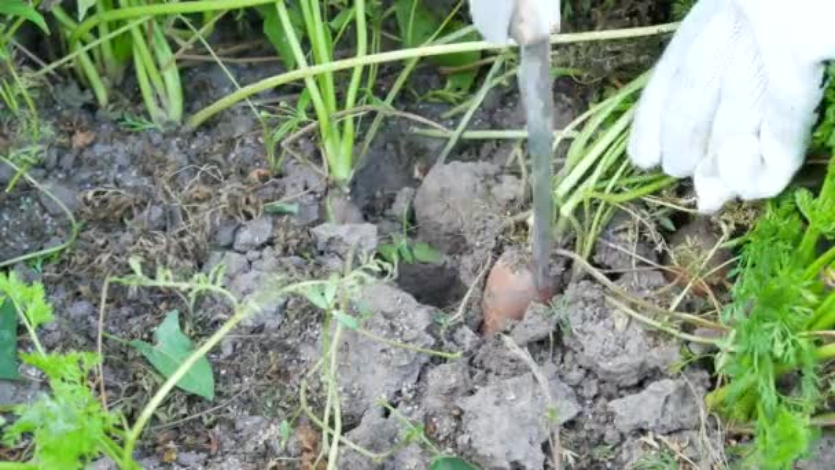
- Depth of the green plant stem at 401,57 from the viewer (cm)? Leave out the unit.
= 99.7
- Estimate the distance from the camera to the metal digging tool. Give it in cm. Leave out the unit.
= 90.1
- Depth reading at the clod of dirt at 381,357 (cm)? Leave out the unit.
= 94.3
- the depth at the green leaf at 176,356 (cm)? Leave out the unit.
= 93.2
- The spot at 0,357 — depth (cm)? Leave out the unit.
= 92.2
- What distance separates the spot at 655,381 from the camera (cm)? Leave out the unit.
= 92.3
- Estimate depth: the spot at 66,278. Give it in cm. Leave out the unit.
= 99.4
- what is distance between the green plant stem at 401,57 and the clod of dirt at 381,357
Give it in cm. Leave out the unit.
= 17.5
